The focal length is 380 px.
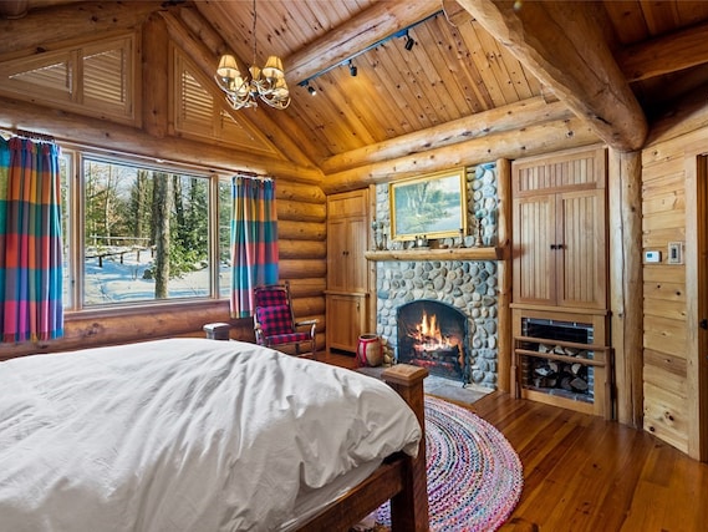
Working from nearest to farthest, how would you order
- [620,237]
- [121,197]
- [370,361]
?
[620,237] → [121,197] → [370,361]

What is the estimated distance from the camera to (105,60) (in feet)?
12.1

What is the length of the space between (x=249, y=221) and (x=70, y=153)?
1.79 meters

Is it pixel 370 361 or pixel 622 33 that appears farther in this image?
pixel 370 361

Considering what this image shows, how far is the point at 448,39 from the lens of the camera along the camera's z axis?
11.1ft

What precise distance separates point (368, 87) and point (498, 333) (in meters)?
2.95

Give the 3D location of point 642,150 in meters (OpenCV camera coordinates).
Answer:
(2.25, -0.90, 2.96)

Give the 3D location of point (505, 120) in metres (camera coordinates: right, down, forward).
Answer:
(1.45, -1.39, 3.64)

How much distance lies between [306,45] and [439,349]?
3647 mm

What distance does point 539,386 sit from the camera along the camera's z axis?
364 centimetres

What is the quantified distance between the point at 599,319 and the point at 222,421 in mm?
3212

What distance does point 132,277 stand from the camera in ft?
12.8

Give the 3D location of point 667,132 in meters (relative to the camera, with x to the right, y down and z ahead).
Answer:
(2.27, -0.97, 2.75)

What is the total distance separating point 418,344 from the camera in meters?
4.56

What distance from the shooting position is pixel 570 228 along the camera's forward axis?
11.1ft

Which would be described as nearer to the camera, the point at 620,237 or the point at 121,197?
the point at 620,237

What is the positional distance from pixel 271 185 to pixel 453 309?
105 inches

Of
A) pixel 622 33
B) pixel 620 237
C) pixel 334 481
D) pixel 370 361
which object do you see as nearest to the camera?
pixel 334 481

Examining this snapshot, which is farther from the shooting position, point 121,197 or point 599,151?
point 121,197

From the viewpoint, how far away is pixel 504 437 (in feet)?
9.22

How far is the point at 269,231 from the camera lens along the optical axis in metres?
4.76

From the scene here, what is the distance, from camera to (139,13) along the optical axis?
385cm

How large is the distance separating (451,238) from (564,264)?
118 centimetres
